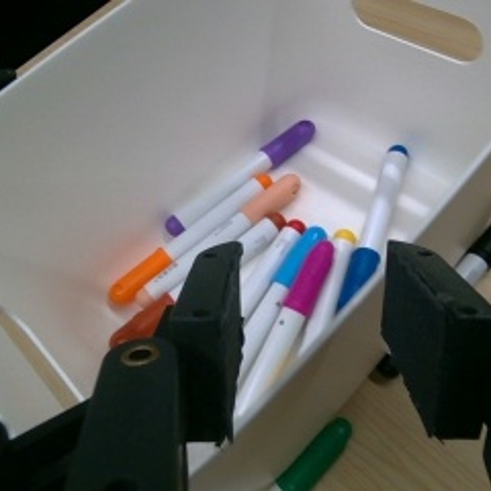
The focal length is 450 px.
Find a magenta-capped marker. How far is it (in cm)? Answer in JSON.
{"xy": [301, 297], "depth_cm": 25.4}
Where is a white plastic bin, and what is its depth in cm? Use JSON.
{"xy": [31, 203], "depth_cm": 22.7}
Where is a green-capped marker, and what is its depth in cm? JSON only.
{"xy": [322, 451], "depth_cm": 22.2}
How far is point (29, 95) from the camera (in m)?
0.202
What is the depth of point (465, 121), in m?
0.260
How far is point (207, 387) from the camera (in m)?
0.074
